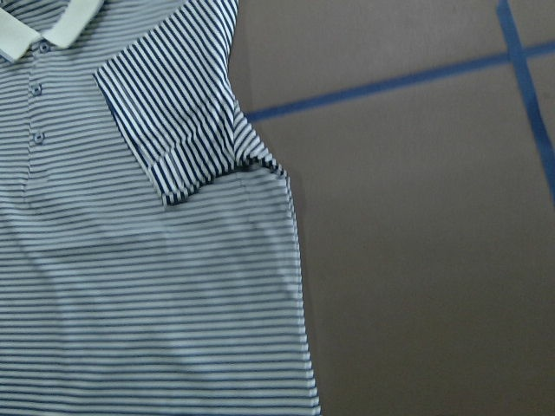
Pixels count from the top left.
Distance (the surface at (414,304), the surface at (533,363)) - 3.2 inches
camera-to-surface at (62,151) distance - 14.9 inches
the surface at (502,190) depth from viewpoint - 11.2 inches
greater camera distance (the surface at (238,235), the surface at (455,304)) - the surface at (238,235)
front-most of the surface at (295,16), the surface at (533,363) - the surface at (533,363)
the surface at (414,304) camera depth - 11.2 inches
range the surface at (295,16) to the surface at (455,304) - 10.6 inches
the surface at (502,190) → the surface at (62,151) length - 14.8 inches
